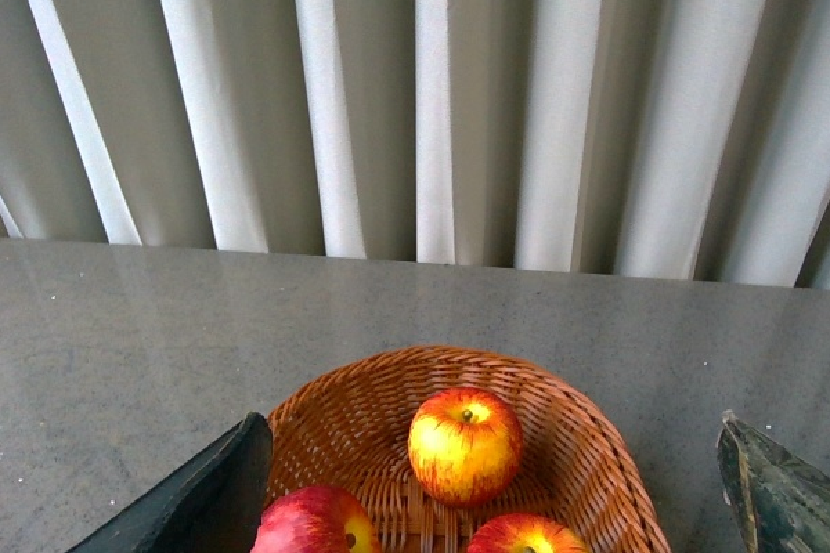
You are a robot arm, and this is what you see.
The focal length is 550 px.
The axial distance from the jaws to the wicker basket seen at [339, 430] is 0.226 m.
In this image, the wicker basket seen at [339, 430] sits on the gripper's left.
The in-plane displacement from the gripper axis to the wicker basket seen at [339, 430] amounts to 0.080 m left and 0.199 m down.
